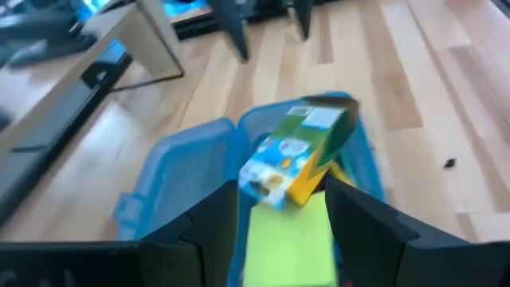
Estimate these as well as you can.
Question: I'm curious how long the box seen at x=282, y=172 is. Tell me briefly.
Answer: The actual length of the box seen at x=282, y=172 is close to 5.0 inches.

Question: How far is the small black scrap seen at x=450, y=163 from me, looking through this camera? Tell me briefly.
Answer: From the lens, the small black scrap seen at x=450, y=163 is about 9.7 inches away.

